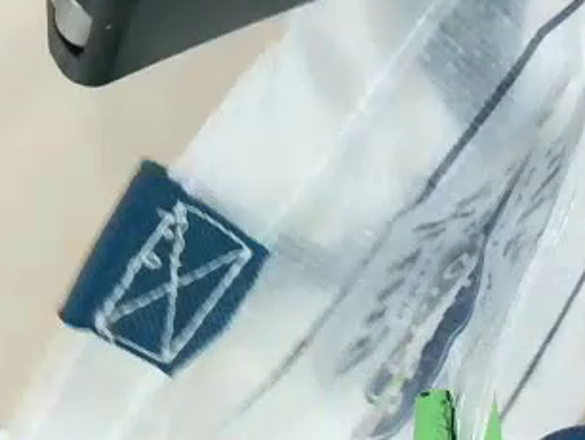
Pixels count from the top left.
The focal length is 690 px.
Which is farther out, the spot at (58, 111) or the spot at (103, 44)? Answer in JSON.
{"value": "spot at (58, 111)"}
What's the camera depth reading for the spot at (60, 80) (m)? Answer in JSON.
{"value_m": 0.477}
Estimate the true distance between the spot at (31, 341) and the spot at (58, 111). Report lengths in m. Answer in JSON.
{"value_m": 0.164}
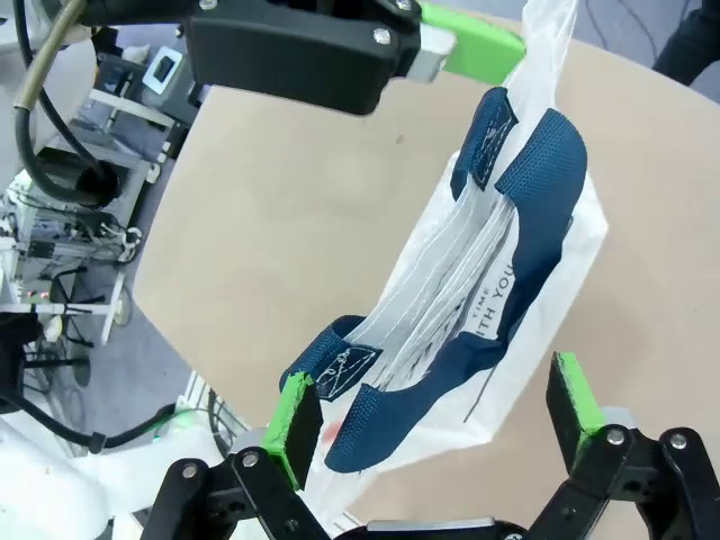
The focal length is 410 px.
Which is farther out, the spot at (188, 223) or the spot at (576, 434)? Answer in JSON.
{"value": "spot at (188, 223)"}
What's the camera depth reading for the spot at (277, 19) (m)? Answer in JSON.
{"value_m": 0.093}
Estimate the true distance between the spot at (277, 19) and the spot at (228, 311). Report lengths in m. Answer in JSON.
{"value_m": 0.437}
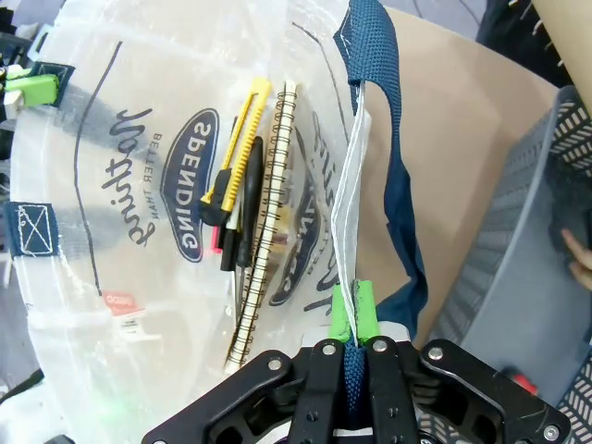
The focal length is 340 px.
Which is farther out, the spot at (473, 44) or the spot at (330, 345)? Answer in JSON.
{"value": "spot at (473, 44)"}
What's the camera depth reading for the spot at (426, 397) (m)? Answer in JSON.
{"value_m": 0.094}
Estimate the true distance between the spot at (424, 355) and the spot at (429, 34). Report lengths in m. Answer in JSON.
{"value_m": 0.374}
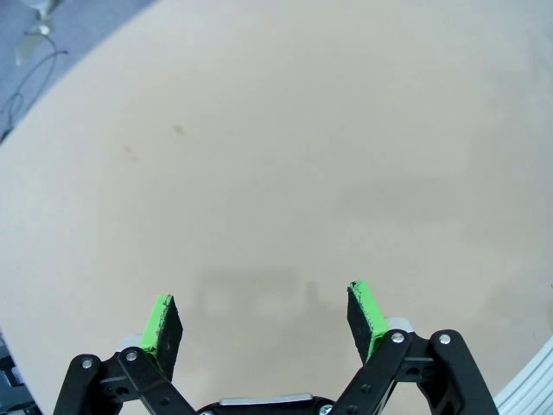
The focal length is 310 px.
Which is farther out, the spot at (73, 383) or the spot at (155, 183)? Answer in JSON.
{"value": "spot at (155, 183)"}
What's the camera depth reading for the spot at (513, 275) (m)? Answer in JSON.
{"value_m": 0.241}
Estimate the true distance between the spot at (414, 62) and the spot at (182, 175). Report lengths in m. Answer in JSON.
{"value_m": 0.263}
